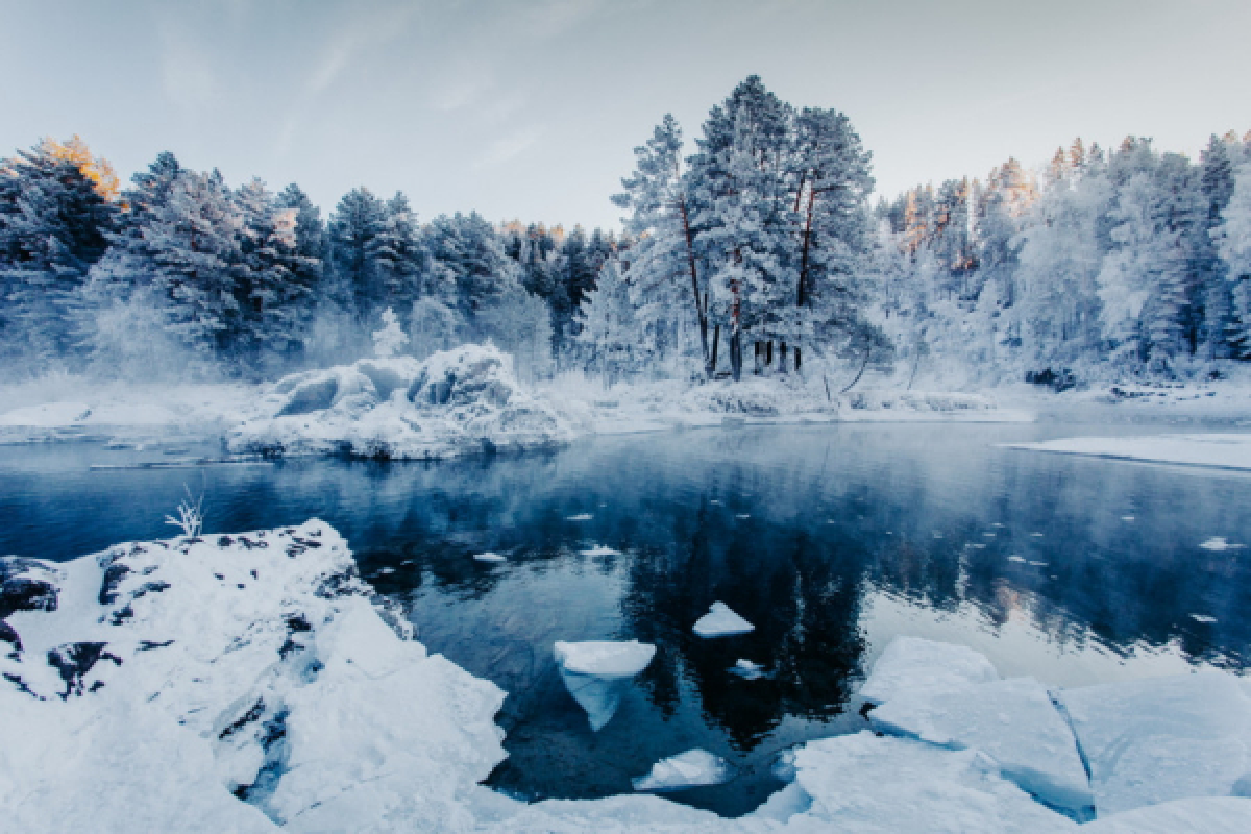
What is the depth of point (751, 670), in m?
5.055
